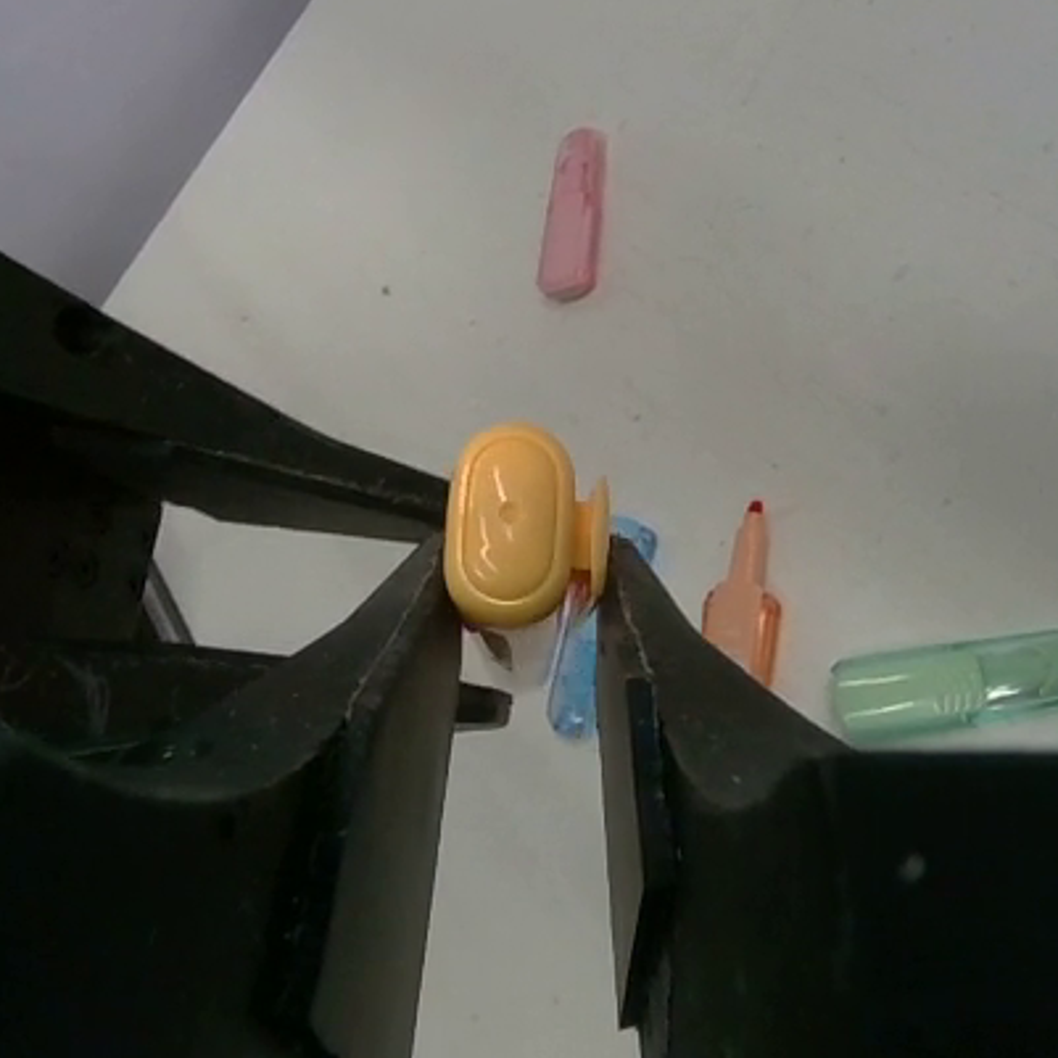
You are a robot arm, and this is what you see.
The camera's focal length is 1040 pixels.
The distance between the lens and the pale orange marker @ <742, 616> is 36 centimetres.
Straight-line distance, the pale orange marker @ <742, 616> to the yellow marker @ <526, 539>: 26 centimetres.
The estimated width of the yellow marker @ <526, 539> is 2 centimetres.
